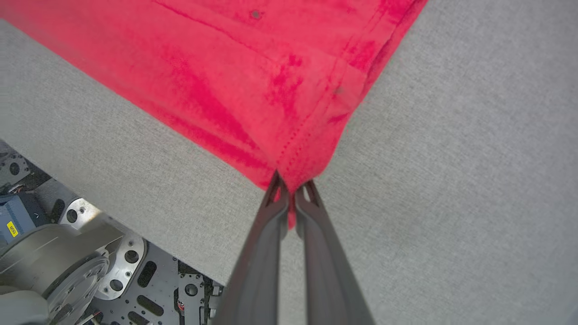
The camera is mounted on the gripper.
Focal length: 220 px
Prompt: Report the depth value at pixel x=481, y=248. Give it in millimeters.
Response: 180

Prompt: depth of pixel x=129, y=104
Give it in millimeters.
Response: 177

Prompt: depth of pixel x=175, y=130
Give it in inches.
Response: 6.9

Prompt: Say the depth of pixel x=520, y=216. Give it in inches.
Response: 7.0

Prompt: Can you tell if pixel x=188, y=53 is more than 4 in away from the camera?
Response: Yes

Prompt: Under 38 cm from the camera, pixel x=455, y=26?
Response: Yes

